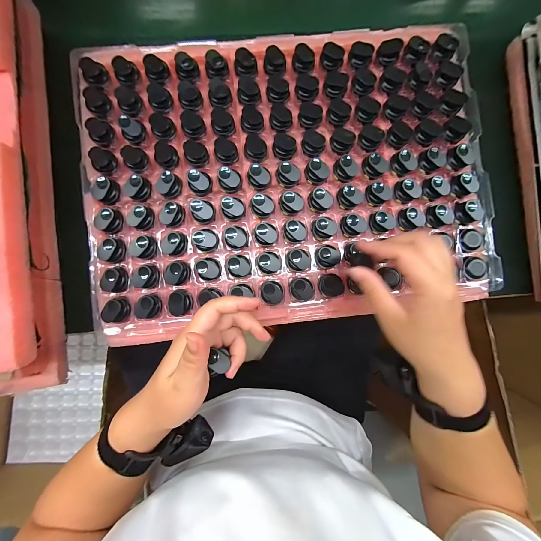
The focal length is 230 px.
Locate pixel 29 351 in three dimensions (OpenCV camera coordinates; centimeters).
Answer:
(-23.3, 7.8, 22.7)

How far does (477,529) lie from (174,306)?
13.63 inches

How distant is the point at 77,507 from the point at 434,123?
0.576 metres

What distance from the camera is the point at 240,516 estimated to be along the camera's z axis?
19.3 centimetres

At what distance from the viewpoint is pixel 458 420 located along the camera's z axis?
0.218 m

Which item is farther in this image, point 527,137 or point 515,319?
point 515,319

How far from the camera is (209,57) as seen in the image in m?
0.288

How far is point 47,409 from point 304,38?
1062 millimetres

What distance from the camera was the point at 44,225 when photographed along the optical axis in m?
0.293

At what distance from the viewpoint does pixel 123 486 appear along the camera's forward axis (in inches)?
9.80

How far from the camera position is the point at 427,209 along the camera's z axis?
0.303 meters

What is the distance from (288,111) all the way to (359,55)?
0.389 feet

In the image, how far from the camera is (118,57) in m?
0.284

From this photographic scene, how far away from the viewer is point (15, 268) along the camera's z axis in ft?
0.727

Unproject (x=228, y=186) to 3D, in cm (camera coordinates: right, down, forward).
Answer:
(-5.2, -10.3, 28.9)

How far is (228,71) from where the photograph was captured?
301 mm

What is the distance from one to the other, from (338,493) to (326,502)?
14mm

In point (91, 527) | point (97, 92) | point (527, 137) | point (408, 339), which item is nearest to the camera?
point (408, 339)

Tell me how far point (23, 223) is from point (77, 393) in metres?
0.691

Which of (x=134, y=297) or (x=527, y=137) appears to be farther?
(x=527, y=137)

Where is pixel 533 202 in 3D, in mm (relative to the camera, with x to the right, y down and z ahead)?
(359, -93, 321)

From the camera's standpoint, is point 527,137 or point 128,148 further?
point 527,137

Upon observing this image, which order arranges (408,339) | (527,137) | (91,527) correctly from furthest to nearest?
(527,137)
(91,527)
(408,339)
